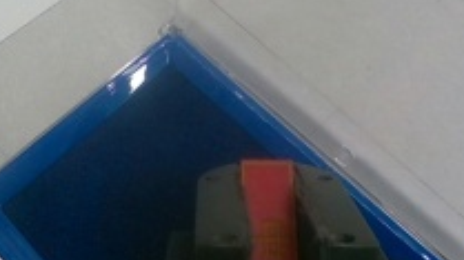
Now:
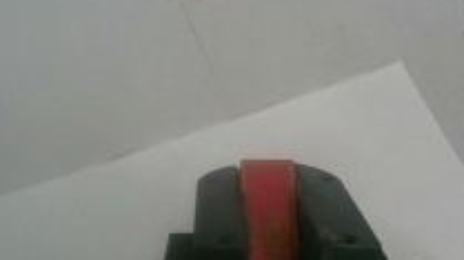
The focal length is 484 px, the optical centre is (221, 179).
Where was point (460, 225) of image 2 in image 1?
out of view
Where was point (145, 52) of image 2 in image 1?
out of view
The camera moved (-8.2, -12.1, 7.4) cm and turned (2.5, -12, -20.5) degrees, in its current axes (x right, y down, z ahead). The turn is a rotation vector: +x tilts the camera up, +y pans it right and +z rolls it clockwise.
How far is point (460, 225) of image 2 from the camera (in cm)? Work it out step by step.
Match in image 1: out of view, so can't triangulate
Estimated depth ≈ 13.4 cm
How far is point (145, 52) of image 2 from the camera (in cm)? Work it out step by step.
Match in image 1: out of view, so can't triangulate
Estimated depth ≈ 16.8 cm
